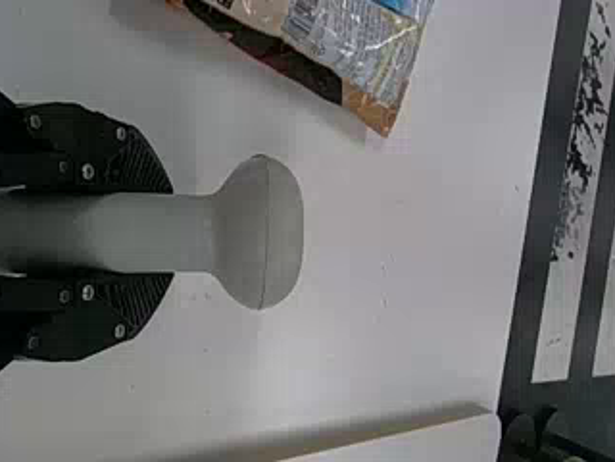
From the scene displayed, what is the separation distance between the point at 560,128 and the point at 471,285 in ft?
6.631

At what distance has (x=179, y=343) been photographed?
262 millimetres

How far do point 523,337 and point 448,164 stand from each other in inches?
75.76

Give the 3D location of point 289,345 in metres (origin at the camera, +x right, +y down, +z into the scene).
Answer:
(-0.014, 0.085, 0.311)

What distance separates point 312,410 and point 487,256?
253 mm

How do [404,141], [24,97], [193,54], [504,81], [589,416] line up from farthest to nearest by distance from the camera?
[589,416], [504,81], [404,141], [193,54], [24,97]

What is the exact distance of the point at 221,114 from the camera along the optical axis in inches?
10.55

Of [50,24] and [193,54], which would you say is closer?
[50,24]

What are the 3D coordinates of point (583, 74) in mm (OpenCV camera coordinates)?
(1424, -811, 2154)

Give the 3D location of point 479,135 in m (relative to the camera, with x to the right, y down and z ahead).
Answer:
(0.176, -0.098, 0.429)

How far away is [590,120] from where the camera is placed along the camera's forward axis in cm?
225.1

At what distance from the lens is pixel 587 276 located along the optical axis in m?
2.367

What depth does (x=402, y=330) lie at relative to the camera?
0.381 meters

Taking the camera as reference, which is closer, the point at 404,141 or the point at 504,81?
the point at 404,141

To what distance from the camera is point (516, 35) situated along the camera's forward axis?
457 millimetres

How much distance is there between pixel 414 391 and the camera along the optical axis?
0.397 m

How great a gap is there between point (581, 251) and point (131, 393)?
2.608 meters

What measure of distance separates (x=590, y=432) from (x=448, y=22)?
307.2cm

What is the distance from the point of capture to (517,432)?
1.980m

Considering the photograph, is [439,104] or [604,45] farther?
[604,45]

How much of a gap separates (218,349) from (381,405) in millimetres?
174

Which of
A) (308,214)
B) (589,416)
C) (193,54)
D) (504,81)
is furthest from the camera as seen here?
(589,416)

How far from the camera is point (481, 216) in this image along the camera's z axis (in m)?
0.440
